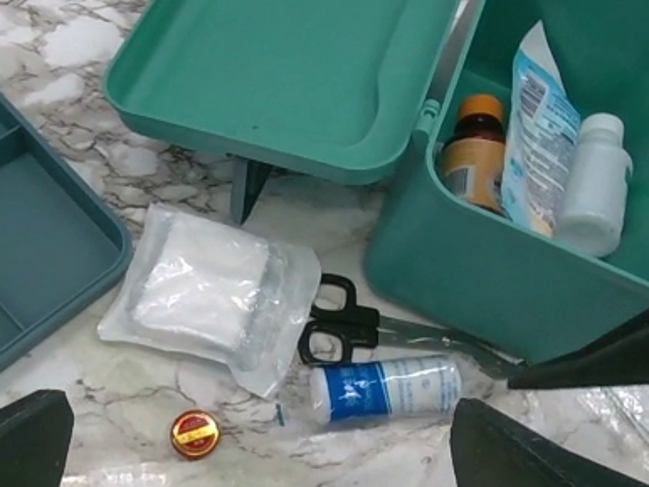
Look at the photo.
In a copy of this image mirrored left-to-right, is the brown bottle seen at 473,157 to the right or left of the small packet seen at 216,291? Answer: Left
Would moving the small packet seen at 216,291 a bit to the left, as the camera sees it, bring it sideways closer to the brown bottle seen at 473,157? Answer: No
